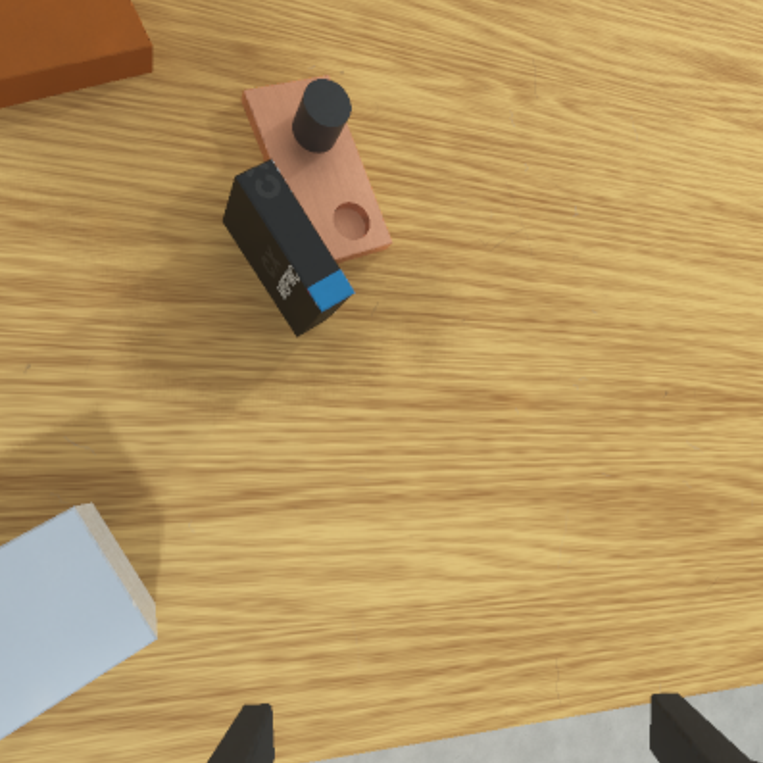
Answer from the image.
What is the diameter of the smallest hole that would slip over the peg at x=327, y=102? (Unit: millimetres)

20

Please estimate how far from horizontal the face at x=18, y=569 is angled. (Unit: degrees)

0

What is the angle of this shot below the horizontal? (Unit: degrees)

68

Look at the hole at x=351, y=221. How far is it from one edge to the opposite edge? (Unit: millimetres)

17

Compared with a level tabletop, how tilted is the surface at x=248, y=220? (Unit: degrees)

90

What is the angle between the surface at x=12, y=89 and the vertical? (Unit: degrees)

0

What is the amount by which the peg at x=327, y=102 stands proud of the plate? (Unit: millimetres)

22

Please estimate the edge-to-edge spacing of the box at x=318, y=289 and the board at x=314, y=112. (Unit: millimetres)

5

